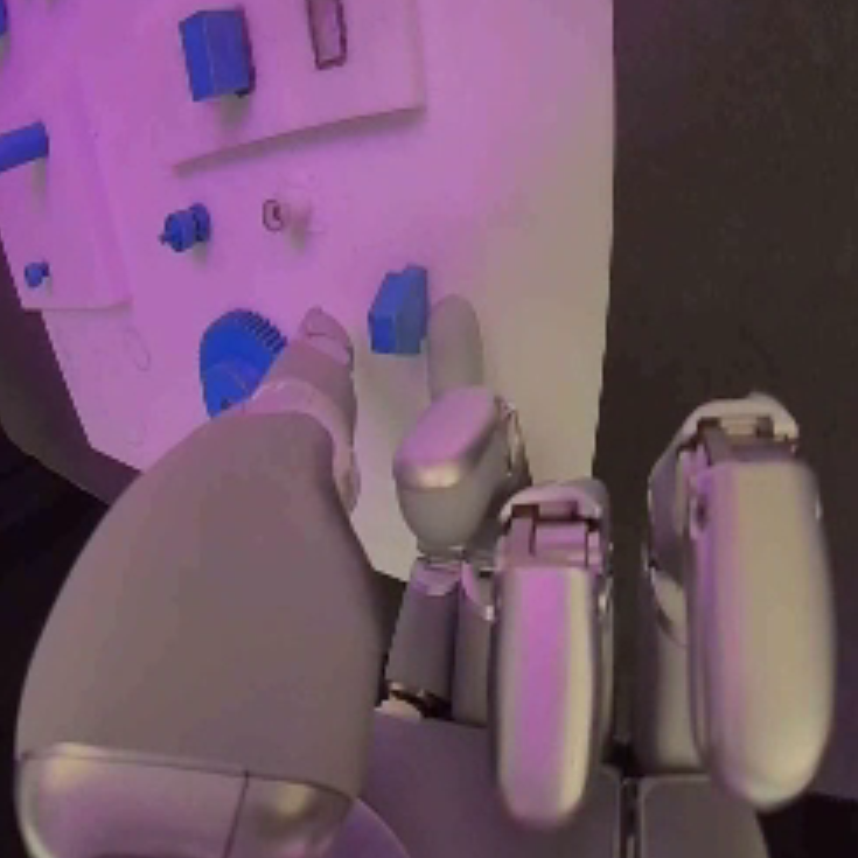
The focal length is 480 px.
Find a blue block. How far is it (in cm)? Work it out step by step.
Position in the image: (218, 43)
Edges: (210, 13), (225, 96)
Span in pixels = sqrt((225 - 210)**2 + (96 - 13)**2) = 84 px
Actual span ~ 2.2 cm
Depth = focal length * actual span / span in pixels = 480 * 2.2 / 84 = 12.6 cm
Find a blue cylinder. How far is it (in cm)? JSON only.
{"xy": [12, 148], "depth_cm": 18.0}
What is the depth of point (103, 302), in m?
0.232
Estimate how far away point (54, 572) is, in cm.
83.5
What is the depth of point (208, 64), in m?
0.123
